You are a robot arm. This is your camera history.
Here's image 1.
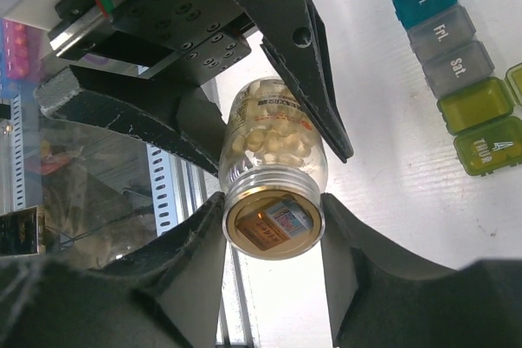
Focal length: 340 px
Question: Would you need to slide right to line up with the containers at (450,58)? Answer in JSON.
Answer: {"result": true}

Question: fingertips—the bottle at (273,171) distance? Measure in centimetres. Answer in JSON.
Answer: {"result_cm": 2.7}

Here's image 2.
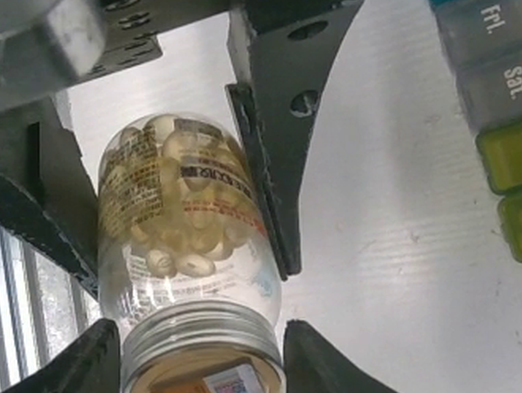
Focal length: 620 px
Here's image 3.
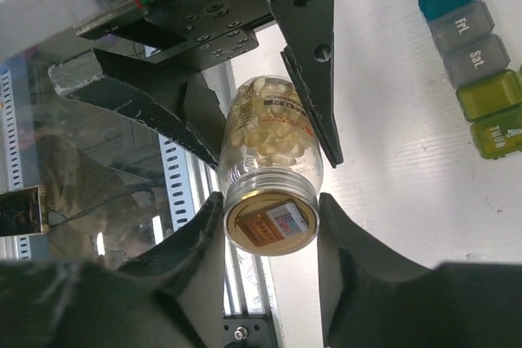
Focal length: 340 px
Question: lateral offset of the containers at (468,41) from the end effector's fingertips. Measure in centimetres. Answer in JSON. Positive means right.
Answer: {"right_cm": 14.4}

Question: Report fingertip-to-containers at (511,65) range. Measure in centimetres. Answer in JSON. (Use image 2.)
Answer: {"result_cm": 18.8}

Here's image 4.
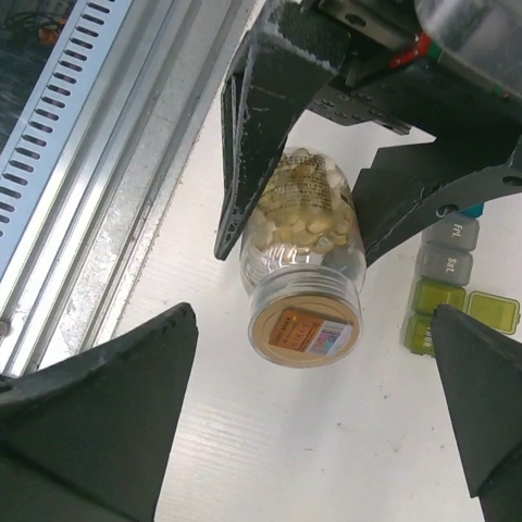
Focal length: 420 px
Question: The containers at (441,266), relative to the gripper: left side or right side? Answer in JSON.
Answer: {"result": "right"}

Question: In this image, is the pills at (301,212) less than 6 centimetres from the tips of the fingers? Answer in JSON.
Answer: {"result": true}

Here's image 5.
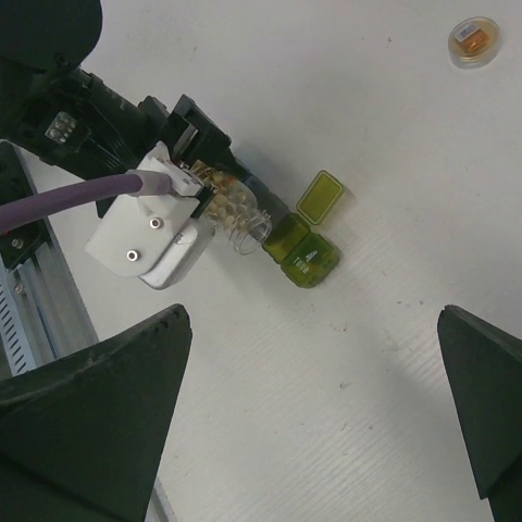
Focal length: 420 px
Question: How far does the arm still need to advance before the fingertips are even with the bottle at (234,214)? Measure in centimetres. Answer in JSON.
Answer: {"result_cm": 15.2}

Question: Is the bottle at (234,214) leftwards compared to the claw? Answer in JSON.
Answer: {"result": true}

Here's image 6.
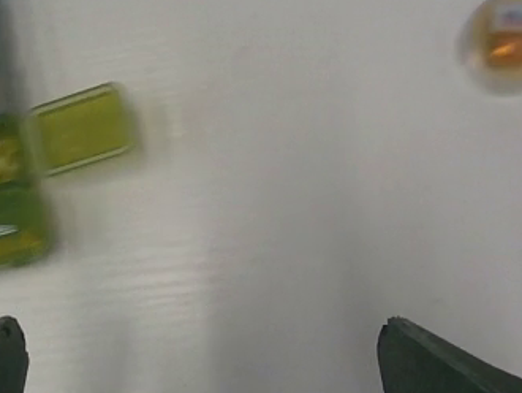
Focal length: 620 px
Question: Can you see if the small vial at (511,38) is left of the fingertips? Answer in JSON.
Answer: {"result": false}

